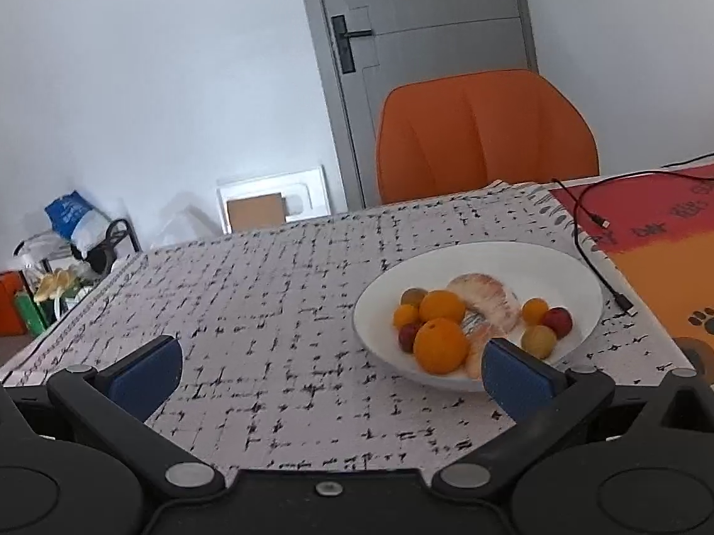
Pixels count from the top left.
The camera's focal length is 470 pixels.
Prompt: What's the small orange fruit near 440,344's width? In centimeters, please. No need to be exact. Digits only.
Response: 4

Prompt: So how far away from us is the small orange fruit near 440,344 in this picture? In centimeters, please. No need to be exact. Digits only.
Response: 32

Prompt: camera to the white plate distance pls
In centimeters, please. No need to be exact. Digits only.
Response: 40

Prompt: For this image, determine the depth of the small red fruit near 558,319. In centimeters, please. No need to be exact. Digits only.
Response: 33

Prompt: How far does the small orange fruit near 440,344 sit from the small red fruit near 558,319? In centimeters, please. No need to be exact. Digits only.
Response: 10

